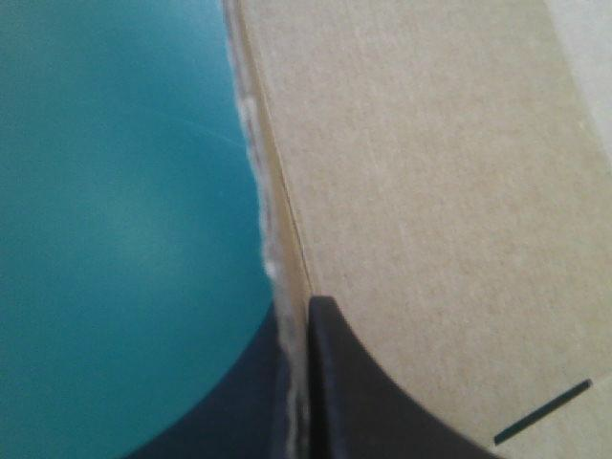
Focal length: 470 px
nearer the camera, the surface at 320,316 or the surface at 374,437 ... The surface at 374,437
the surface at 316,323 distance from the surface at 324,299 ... 1.4 centimeters
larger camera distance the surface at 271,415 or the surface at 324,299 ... The surface at 324,299
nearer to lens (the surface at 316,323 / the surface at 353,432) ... The surface at 353,432
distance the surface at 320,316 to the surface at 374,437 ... 4.1 centimeters
